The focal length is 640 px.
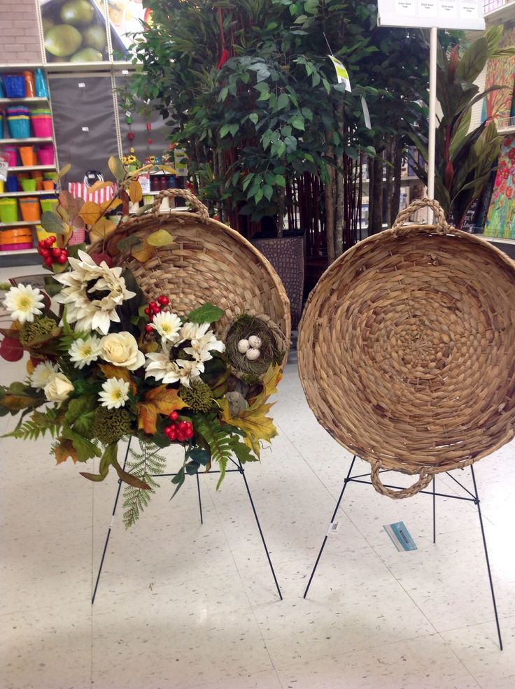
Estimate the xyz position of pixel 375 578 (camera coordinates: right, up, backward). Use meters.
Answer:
(0.29, -0.59, -1.59)

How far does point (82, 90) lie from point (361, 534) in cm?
658

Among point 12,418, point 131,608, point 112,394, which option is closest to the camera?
point 112,394

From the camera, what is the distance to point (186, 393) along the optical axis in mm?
1326

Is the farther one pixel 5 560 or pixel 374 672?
pixel 5 560

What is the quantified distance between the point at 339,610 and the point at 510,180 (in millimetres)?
3036

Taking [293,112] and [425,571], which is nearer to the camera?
[425,571]

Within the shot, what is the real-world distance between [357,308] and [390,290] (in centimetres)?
9

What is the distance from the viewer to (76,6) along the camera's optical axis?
6715mm

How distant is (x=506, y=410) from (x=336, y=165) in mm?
1894

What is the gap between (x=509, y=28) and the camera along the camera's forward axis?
3664 millimetres

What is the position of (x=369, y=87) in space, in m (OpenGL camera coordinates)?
(0.49, 1.13, -2.79)

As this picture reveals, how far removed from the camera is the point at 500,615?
1438 millimetres

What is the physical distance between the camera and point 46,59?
22.3 ft

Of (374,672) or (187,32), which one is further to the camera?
(187,32)

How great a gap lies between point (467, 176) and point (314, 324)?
2082 millimetres

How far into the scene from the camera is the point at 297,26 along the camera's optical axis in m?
2.78

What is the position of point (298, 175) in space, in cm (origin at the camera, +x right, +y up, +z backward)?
(18, 76, -286)

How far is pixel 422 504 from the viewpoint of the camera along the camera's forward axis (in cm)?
194

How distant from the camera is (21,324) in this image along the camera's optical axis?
1.29m

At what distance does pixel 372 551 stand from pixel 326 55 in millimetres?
2226

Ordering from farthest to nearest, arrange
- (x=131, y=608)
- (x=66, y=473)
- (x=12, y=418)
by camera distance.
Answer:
(x=12, y=418) → (x=66, y=473) → (x=131, y=608)

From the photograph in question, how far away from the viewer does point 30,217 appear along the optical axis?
6.94m
